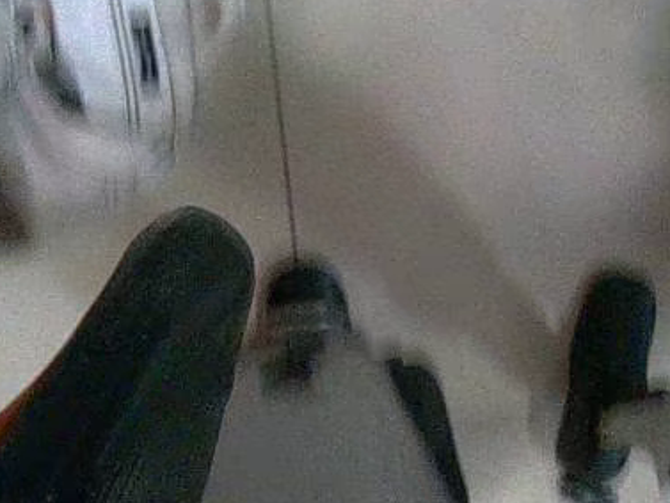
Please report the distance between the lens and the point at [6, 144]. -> Around 50.2 cm
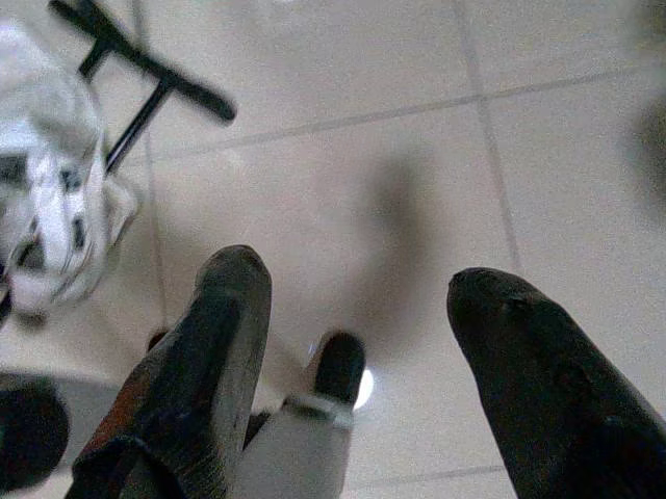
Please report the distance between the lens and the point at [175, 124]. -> Around 71.1 cm
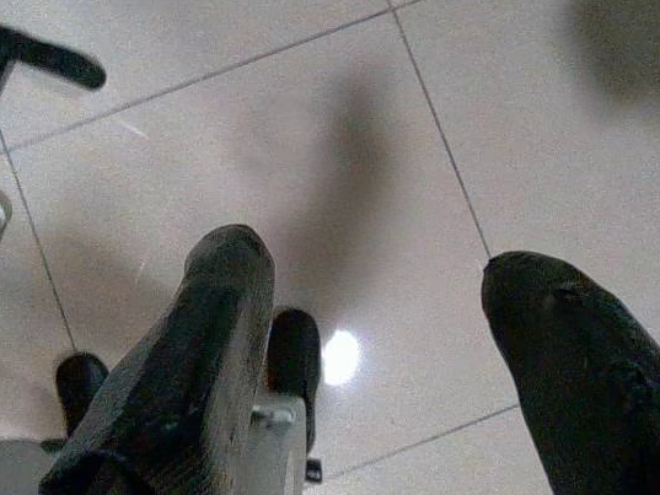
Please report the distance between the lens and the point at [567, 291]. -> Around 7.6 cm
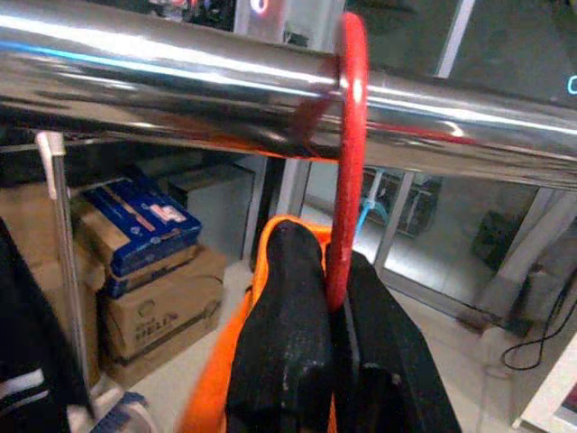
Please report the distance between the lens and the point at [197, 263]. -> Around 101.7 cm
